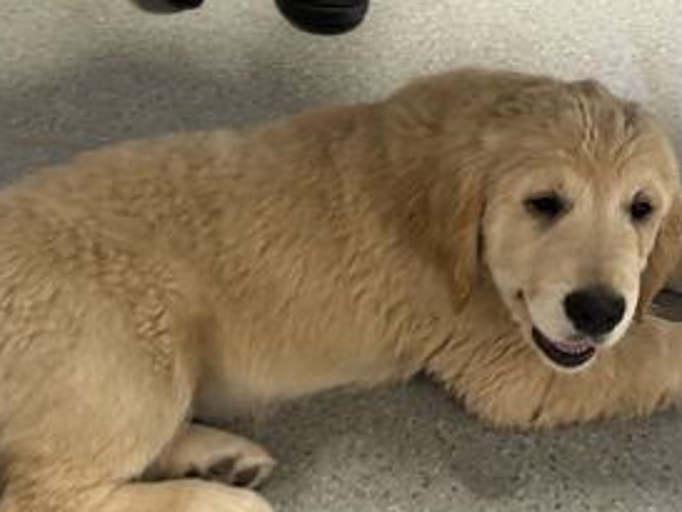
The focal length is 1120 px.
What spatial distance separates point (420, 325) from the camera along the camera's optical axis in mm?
1009

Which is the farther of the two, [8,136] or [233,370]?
[8,136]

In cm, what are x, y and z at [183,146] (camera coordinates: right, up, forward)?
(-14, 10, 101)

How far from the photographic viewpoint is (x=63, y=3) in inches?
66.1

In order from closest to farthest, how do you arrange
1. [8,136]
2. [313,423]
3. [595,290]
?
[595,290]
[313,423]
[8,136]

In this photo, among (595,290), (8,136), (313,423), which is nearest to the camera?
(595,290)

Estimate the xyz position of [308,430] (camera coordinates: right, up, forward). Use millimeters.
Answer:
(-31, -167, 1057)

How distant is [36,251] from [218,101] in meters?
0.61

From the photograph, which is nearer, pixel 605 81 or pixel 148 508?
pixel 148 508

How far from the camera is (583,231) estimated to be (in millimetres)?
901

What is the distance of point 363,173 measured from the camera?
0.98m

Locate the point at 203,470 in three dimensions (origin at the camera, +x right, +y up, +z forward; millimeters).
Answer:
(-124, -194, 994)

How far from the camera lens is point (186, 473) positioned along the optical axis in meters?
0.99

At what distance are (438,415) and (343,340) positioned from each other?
15 cm

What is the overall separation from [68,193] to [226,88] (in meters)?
0.58

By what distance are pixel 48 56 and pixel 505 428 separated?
871 mm

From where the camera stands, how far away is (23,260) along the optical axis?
2.97 ft

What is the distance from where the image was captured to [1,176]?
1.33m

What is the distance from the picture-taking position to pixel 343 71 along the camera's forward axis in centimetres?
157

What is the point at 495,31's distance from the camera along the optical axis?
1666 millimetres

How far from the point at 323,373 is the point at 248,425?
10 centimetres

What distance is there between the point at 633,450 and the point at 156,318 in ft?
1.53

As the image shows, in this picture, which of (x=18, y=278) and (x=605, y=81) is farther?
(x=605, y=81)
